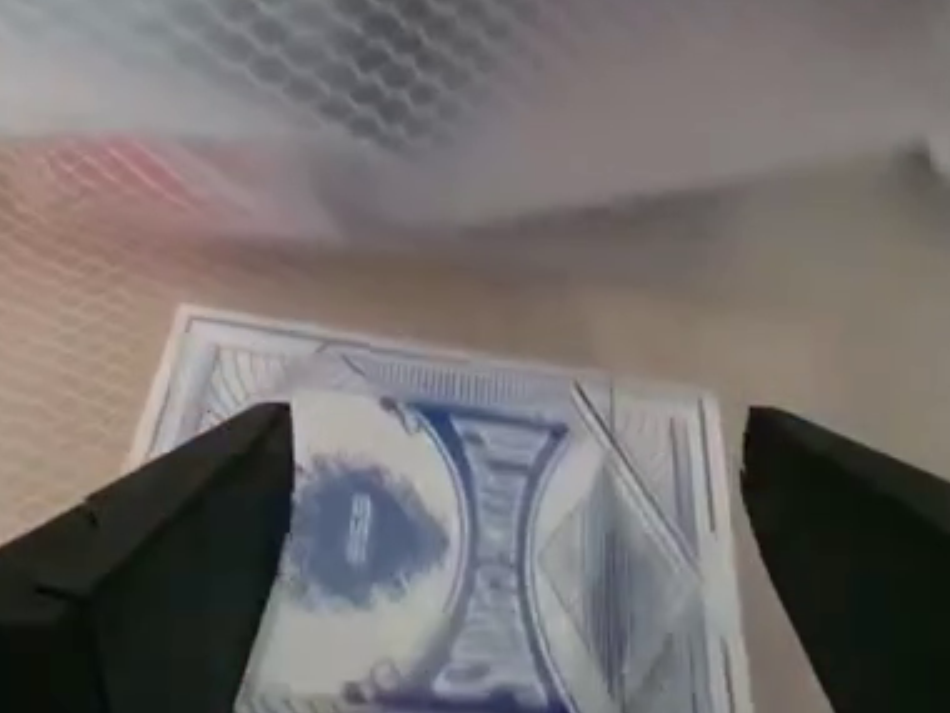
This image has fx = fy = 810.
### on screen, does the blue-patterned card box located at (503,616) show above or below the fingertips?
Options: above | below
below

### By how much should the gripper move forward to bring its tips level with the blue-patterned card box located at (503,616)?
8 millimeters

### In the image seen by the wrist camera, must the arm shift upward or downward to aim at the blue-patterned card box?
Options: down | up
down

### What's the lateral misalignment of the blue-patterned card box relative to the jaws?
left 1 millimeter

